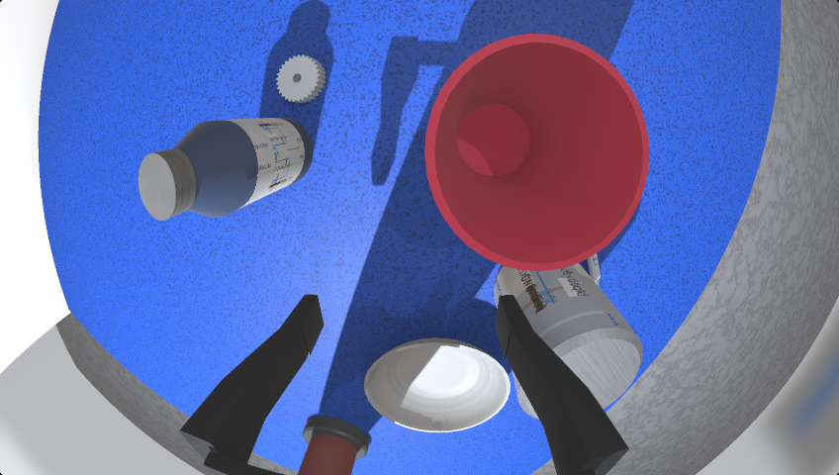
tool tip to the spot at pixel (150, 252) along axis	0.099 m
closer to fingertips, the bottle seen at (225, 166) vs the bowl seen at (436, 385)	the bottle
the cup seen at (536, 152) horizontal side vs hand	right
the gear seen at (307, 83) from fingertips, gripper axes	0.071 m left, 0.123 m up, 0.074 m forward
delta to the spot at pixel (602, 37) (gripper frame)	0.137 m right, 0.169 m up, 0.075 m forward
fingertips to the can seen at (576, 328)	0.084 m
